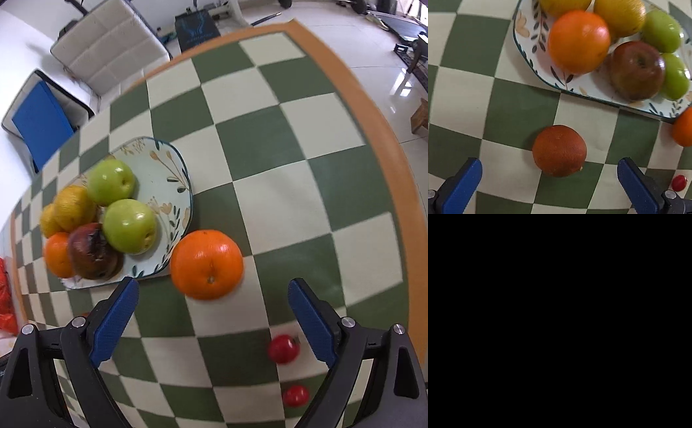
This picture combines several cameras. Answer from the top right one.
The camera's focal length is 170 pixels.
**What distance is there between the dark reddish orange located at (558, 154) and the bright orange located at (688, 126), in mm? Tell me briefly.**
About 186 millimetres, straight-line.

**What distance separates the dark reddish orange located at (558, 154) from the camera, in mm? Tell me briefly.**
It's 150 millimetres away.

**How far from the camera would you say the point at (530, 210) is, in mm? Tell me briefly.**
198 millimetres, roughly.

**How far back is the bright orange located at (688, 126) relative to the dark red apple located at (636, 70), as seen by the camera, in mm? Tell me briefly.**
39 millimetres more distance.

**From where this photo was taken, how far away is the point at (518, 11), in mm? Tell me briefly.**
It's roughly 154 millimetres from the lens.

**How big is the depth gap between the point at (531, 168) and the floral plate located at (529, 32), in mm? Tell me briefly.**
Approximately 27 millimetres.

